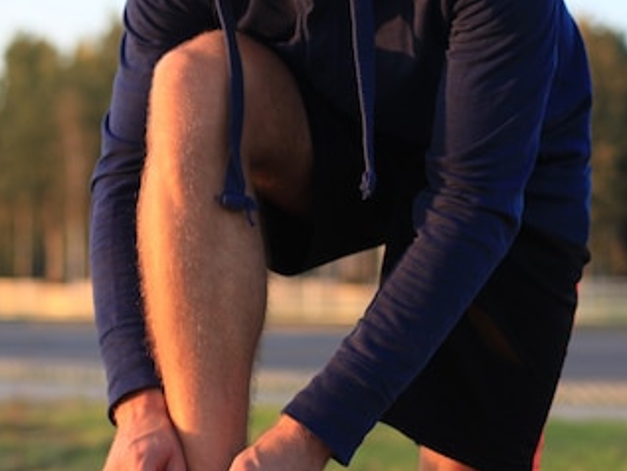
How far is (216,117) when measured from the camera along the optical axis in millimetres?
2470

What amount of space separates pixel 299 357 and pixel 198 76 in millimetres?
21705

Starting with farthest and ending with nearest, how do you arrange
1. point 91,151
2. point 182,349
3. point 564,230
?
point 91,151, point 564,230, point 182,349

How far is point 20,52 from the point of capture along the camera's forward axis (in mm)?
68109

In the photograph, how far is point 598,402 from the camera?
15656mm

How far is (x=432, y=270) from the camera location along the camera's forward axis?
7.94 ft

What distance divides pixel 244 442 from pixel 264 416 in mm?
10799

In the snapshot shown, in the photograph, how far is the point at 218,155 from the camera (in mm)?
2460

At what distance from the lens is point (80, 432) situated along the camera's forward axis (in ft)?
41.4

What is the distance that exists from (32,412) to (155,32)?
1200 centimetres

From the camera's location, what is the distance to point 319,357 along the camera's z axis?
954 inches

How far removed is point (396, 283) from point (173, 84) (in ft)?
1.56

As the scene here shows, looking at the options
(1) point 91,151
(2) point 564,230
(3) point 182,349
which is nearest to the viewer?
(3) point 182,349

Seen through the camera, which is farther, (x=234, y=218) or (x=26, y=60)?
(x=26, y=60)

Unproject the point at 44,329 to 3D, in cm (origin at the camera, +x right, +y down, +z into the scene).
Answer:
(-631, 221, 3693)

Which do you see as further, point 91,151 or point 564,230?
point 91,151

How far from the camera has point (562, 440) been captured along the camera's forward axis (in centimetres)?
1151

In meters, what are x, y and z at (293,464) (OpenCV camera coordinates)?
(-0.03, 0.32, 2.25)

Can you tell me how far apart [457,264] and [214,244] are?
0.37 m

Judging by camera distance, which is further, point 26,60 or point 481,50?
point 26,60

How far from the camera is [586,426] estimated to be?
41.3 feet

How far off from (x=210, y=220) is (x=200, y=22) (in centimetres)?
44

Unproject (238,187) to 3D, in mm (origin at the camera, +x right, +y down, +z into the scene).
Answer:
(-116, -75, 2438)
